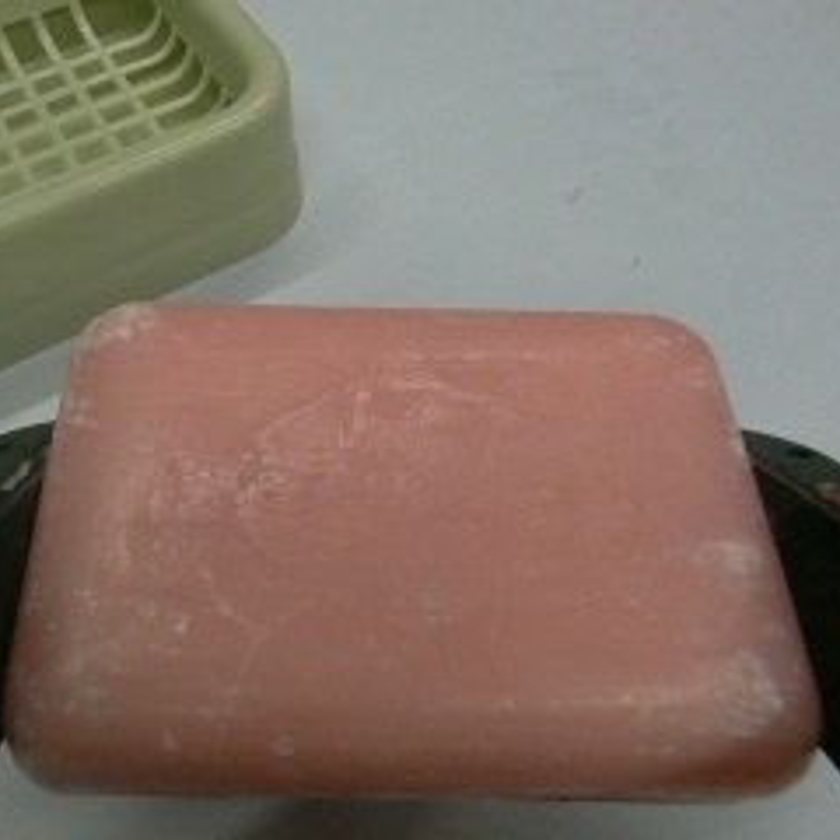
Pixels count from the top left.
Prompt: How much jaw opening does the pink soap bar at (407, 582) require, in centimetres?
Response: 4.4 centimetres

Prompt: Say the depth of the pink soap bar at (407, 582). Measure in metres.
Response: 0.064 metres

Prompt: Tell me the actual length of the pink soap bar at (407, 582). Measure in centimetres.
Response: 6.6 centimetres

